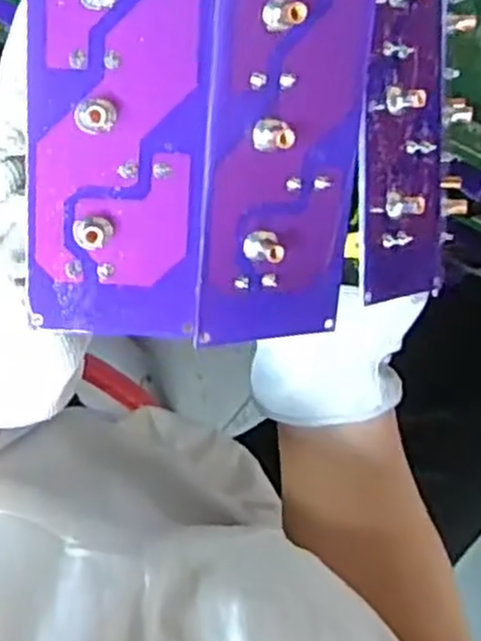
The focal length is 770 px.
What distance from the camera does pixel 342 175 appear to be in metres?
0.255

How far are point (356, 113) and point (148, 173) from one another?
0.232 ft

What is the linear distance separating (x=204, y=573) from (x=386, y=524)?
15.3 centimetres

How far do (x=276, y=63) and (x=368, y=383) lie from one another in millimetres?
193

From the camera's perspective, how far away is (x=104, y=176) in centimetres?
22.8

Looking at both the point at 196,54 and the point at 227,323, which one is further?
the point at 227,323

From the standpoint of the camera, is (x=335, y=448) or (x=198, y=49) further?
(x=335, y=448)

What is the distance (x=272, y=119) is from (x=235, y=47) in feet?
0.082

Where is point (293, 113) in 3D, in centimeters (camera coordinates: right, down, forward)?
(1.6, -6.4, 23.7)

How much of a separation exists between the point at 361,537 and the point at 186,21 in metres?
0.292

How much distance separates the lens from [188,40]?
219mm

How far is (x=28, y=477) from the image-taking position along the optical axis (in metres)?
0.335

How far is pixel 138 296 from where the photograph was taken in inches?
9.51

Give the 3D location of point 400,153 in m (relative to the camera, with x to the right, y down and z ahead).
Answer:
(0.054, -0.058, 0.272)

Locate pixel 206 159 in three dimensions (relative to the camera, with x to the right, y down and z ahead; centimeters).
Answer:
(-1.1, -4.9, 22.9)

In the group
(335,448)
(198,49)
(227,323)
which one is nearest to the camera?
(198,49)

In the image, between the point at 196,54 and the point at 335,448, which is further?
the point at 335,448

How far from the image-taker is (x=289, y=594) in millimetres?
299

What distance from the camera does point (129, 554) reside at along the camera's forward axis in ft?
0.921

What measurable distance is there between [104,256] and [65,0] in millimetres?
76

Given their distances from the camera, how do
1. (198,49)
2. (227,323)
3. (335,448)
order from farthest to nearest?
1. (335,448)
2. (227,323)
3. (198,49)

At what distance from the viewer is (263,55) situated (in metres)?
0.227

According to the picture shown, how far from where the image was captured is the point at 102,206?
0.231m
